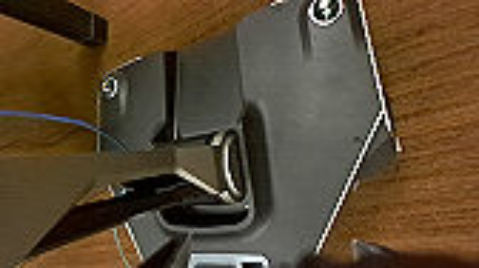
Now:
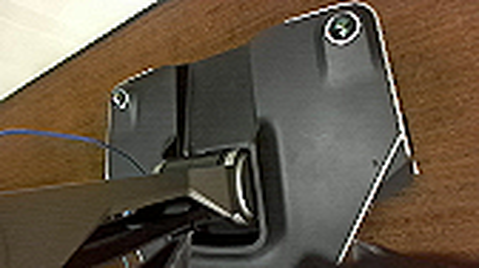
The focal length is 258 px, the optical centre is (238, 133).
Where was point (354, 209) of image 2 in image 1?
[338, 186]
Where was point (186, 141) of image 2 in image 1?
[176, 125]
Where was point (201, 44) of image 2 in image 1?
[189, 31]
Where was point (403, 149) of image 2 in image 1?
[384, 124]
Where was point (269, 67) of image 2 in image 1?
[255, 50]
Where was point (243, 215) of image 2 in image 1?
[232, 194]
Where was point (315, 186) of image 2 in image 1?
[300, 165]
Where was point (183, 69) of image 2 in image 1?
[172, 55]
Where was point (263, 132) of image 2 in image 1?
[249, 113]
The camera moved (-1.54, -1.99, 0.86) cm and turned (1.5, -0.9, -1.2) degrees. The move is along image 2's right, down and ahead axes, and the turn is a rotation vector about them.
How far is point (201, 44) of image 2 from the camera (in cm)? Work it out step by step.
Same point in image 1: (189, 31)
Lens distortion: small
With the camera's turn undone = (189, 31) rotated by (-1.5, 0.9, 1.2) degrees = (196, 38)
Disparity in y = 38 − 44 = -6 px, too small to triangulate
Estimated depth ≈ 79.2 cm
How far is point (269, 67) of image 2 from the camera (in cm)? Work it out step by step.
Same point in image 1: (255, 50)
Lens distortion: small
With the camera's turn undone = (255, 50) rotated by (-1.5, 0.9, 1.2) degrees = (261, 58)
Disparity in y = 58 − 67 = -9 px, too small to triangulate
Estimated depth ≈ 48.5 cm
